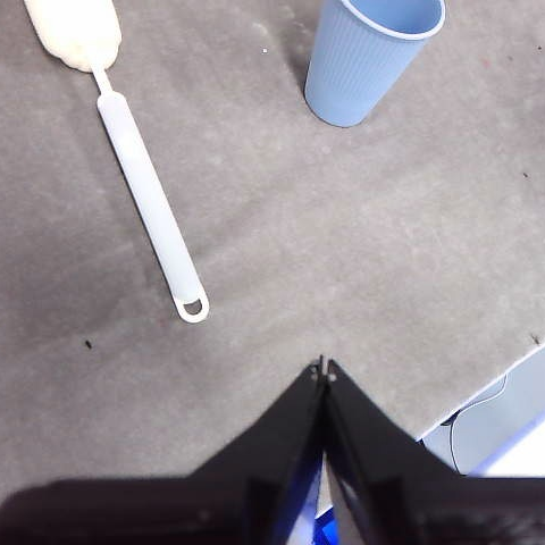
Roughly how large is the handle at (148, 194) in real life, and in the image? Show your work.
Actual size ≈ 16.7 cm
Edge pixels: (107, 91), (199, 321)
Apparent size = √((199 − 107)² + (321 − 91)²) = 248 px
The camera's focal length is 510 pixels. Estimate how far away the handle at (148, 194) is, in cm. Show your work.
Depth = focal length × actual size / apparent size = 510 × 16.7 / 248 = 34.3 cm
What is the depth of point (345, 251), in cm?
38.3
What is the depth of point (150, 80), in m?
0.390
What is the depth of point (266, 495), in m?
0.066
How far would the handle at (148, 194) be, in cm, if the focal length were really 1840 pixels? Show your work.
Depth = focal length × actual size / apparent size = 1840 × 16.7 / 248 = 123.9 cm
